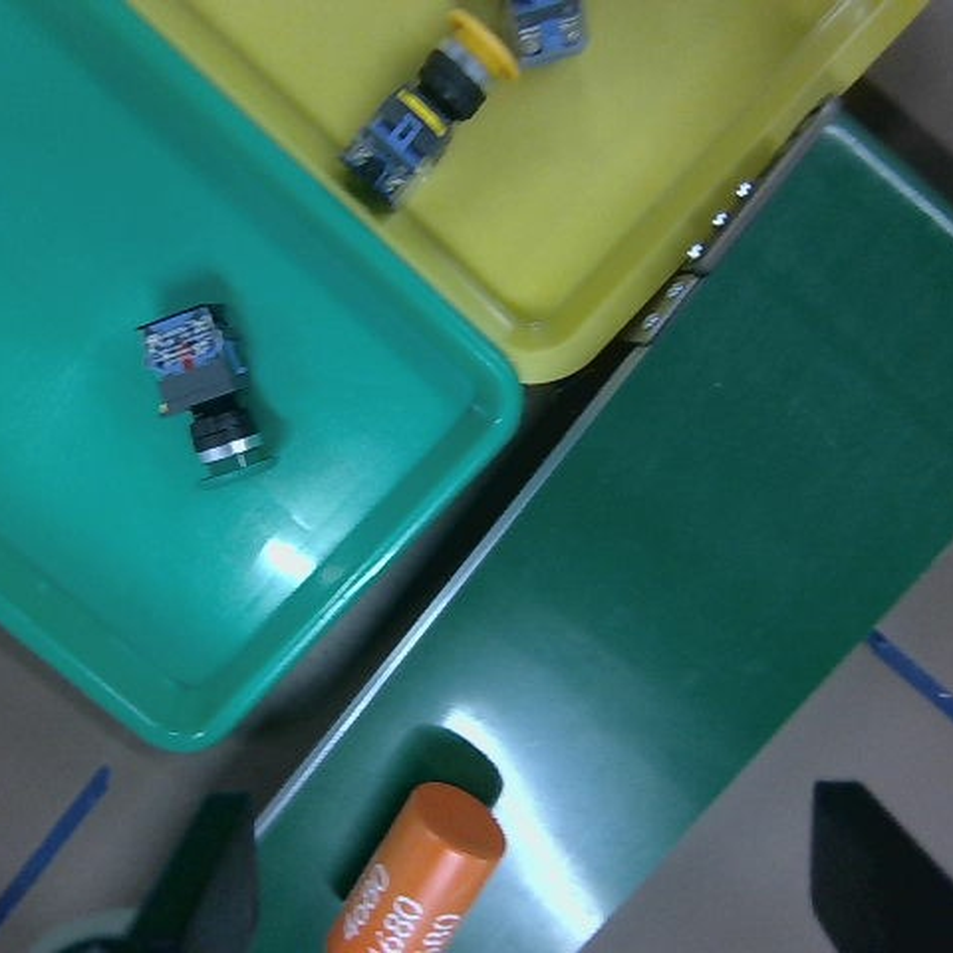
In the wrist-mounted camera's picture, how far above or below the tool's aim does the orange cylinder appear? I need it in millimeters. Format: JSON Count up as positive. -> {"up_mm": -138}
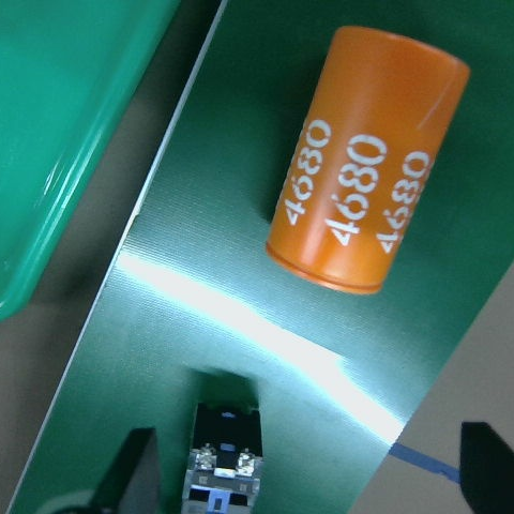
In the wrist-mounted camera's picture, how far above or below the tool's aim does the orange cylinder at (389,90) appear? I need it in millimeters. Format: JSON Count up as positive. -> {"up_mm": 106}
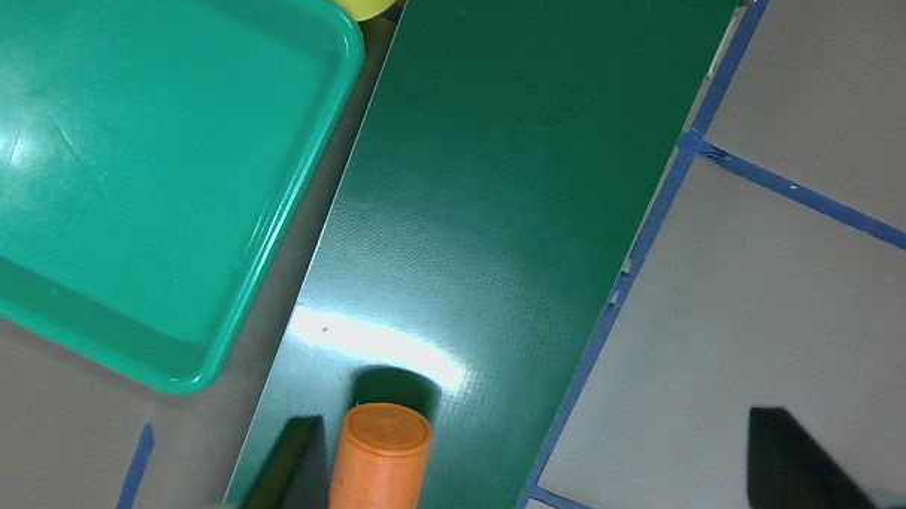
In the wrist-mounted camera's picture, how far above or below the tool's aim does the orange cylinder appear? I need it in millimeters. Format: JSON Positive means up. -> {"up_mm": -93}
